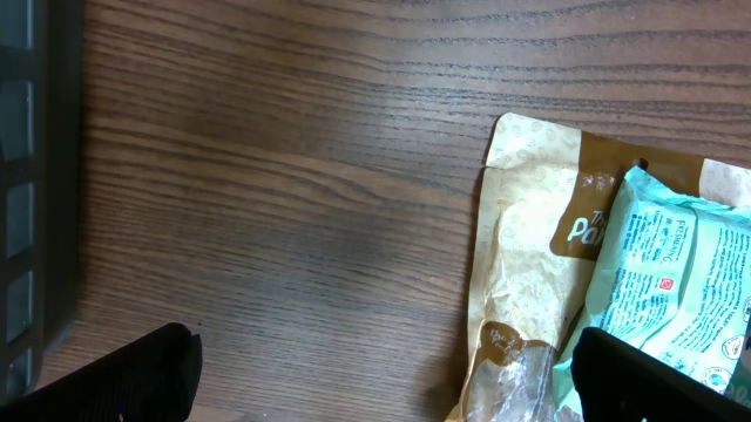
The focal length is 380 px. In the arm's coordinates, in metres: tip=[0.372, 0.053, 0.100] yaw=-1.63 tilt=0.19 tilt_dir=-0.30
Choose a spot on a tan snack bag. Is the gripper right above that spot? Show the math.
Tan snack bag: at (556, 169)
Going straight down, the gripper lands at: (365, 222)
Error right in the picture ≈ 0.094 m
Error up in the picture ≈ 0.029 m
Picture right, in the arm's axes = (cos(yaw), sin(yaw)) = (cos(-1.63), sin(-1.63)) = (-0.059, -0.998)
Picture up, in the arm's axes = (-sin(yaw), cos(yaw)) = (0.998, -0.059)
Move = error right · picture right + error up · picture up = 0.094 · (-0.059, -0.998) + 0.029 · (0.998, -0.059) = (0.023, -0.096) m
Goal = tip + move = (0.372, 0.053) + (0.023, -0.096) = (0.395, -0.043) m
Distance to move = √(0.023² + (-0.096)²) = 0.099 m
Lined up (within 0.02 m)? 0.099 ≥ 0.02, so no
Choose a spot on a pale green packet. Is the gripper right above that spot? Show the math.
Pale green packet: at (669, 293)
Going straight down, the gripper lands at: (365, 222)
Error right in the picture ≈ 0.141 m
Error up in the picture ≈ -0.024 m
Picture right, in the arm's axes = (cos(yaw), sin(yaw)) = (cos(-1.63), sin(-1.63)) = (-0.059, -0.998)
Picture up, in the arm's axes = (-sin(yaw), cos(yaw)) = (0.998, -0.059)
Move = error right · picture right + error up · picture up = 0.141 · (-0.059, -0.998) + (-0.024) · (0.998, -0.059) = (-0.032, -0.139) m
Goal = tip + move = (0.372, 0.053) + (-0.032, -0.139) = (0.340, -0.086) m
Distance to move = √((-0.032)² + (-0.139)²) = 0.143 m
Lined up (within 0.02 m)? 0.143 ≥ 0.02, so no
